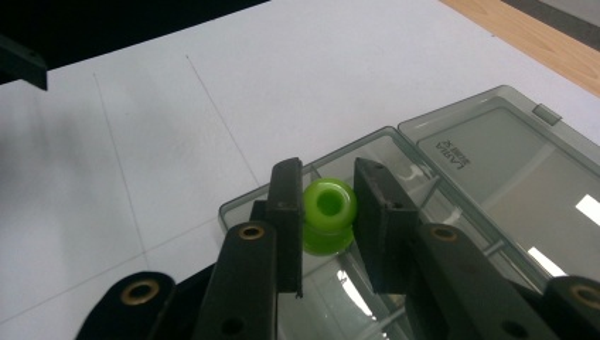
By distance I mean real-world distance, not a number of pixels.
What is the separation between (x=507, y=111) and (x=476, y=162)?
0.224 feet

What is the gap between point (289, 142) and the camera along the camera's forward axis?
0.859 feet

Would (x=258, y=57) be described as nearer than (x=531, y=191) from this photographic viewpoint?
No

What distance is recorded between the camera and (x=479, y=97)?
279 millimetres

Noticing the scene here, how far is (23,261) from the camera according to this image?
0.213m

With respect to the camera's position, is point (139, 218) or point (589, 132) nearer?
point (139, 218)

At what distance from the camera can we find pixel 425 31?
1.109 feet

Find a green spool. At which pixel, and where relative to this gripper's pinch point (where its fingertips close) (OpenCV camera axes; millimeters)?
(326,213), offset (0, 8, -9)

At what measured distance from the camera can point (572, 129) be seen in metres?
0.253

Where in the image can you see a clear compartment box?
(488, 163)

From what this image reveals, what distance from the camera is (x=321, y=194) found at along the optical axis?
0.332 feet

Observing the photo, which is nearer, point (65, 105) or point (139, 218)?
point (139, 218)

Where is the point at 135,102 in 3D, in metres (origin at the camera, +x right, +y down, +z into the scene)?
(-0.159, -0.065, 0.296)

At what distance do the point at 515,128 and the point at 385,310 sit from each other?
19.2 centimetres

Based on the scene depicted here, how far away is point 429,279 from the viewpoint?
2.42 inches

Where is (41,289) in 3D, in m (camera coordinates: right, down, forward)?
(-0.170, 0.079, 0.202)

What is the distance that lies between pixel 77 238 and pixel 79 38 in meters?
0.276

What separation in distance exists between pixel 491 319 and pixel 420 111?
0.253 meters

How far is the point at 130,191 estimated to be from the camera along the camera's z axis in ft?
0.790
